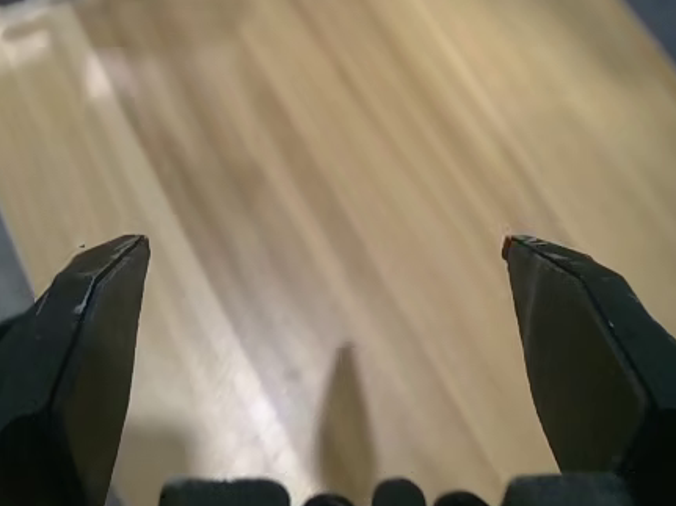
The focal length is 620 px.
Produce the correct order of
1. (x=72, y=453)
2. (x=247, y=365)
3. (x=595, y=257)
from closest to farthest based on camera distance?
(x=72, y=453), (x=247, y=365), (x=595, y=257)

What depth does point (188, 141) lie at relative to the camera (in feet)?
0.734

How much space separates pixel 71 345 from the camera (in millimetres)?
83

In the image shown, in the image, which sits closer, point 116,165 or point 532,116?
point 116,165

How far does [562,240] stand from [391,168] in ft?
0.230

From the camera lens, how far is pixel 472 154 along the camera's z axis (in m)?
0.249

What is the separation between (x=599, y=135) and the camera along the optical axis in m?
0.265

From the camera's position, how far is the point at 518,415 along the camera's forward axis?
217 millimetres

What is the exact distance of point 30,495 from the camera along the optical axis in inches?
3.02

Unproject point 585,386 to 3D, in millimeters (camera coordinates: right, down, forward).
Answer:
(37, 20, 98)

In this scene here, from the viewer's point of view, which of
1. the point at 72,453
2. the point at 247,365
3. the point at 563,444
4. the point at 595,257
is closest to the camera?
the point at 72,453

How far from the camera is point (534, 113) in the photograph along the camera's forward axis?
26.2 cm

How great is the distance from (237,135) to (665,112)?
185 millimetres

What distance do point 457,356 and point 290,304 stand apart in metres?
0.060

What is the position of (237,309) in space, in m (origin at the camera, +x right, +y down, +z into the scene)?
(-0.034, 0.019, 0.207)

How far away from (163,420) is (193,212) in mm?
71

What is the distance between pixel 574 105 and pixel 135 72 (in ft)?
0.594

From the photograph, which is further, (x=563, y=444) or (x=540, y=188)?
(x=540, y=188)

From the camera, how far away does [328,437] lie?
200mm

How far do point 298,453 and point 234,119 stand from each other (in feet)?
0.398

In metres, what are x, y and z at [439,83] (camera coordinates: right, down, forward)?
(0.042, -0.070, 0.257)

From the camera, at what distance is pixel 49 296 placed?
0.092 m
